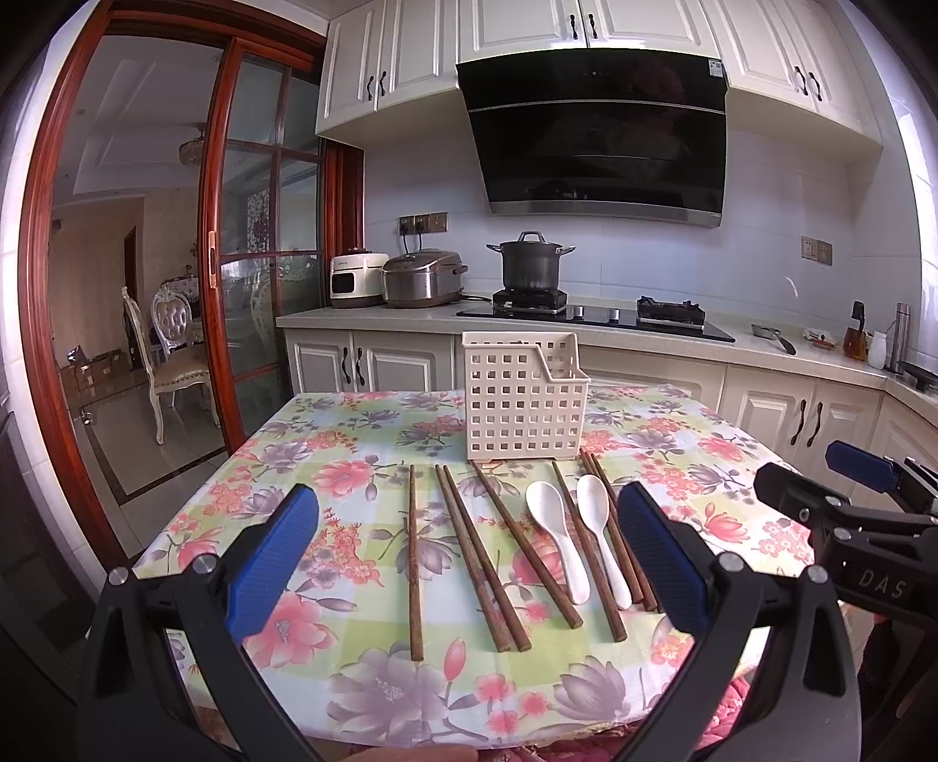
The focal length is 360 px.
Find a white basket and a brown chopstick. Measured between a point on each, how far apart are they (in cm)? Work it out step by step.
White basket: pixel (526, 382), depth ≈ 40.5 cm
Brown chopstick: pixel (555, 591), depth ≈ 24.0 cm
Difference in the image plane ≈ 16.1 cm
Depth difference = 40.5 - 24.0 = 16.5 cm
Straight-line distance = sqrt(difference in the image plane^2 + depth difference^2) = sqrt(16.1^2 + 16.5^2) = 23.1 cm
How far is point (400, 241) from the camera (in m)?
1.64
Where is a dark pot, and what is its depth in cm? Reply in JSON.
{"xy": [529, 263], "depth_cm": 108.2}
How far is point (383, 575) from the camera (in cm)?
26.4
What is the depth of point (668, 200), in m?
1.02
